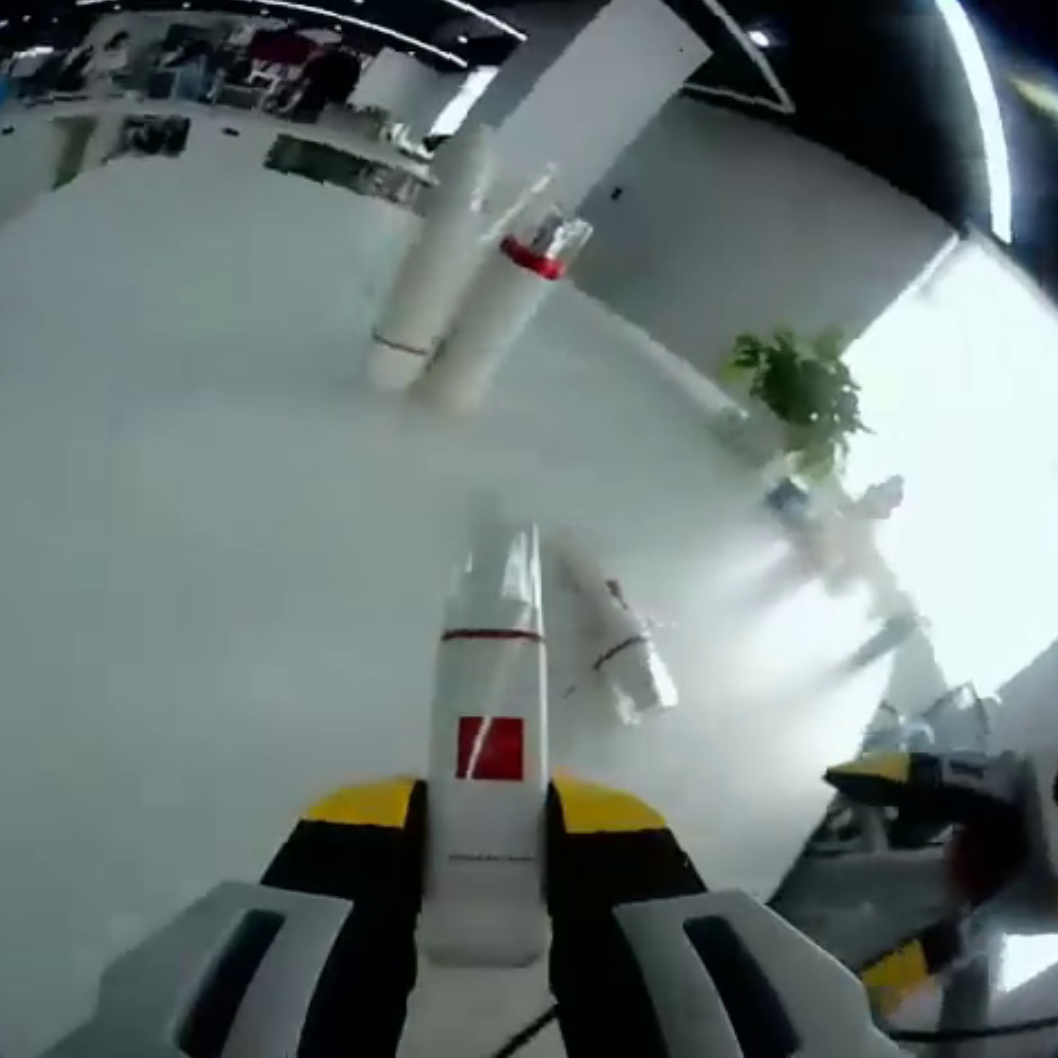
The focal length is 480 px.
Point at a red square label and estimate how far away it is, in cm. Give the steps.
Position in the image: (499, 755)
Endpoints: (457, 749), (522, 749)
Size in pixels = 522 − 457 = 65 px
Physical size ≈ 1.5 cm
Depth = focal length × physical size ÷ size in pixels = 480 × 1.5 ÷ 65 = 11.1 cm
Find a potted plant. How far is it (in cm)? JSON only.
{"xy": [798, 378], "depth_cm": 80.0}
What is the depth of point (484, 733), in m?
0.104
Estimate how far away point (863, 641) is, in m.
0.746
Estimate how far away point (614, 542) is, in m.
0.350
